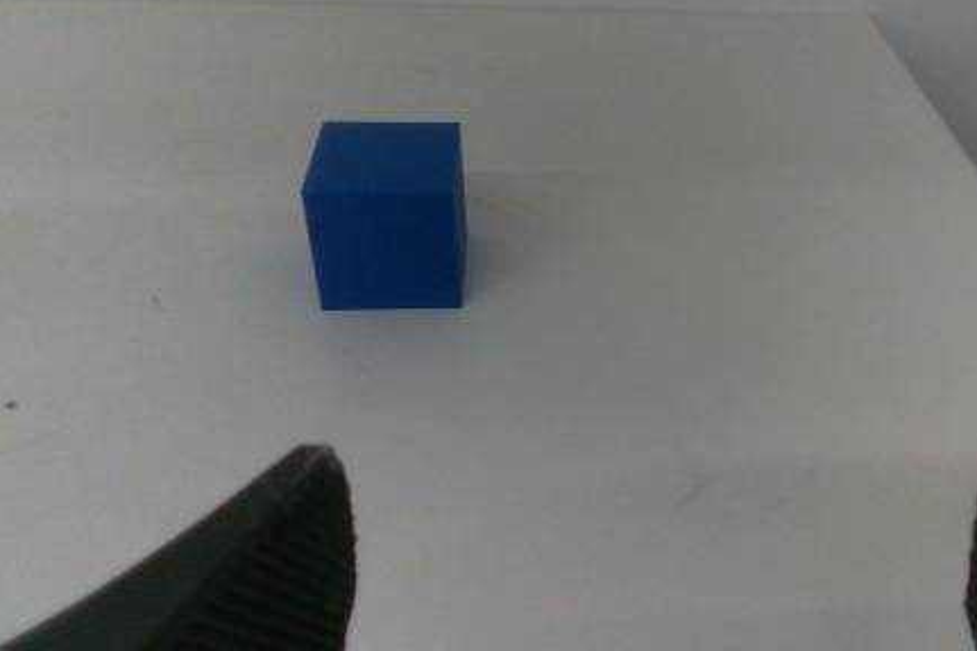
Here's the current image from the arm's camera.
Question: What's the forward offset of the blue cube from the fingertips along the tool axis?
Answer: ~24.8 centimetres

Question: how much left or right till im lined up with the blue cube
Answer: 8.9 centimetres to the left

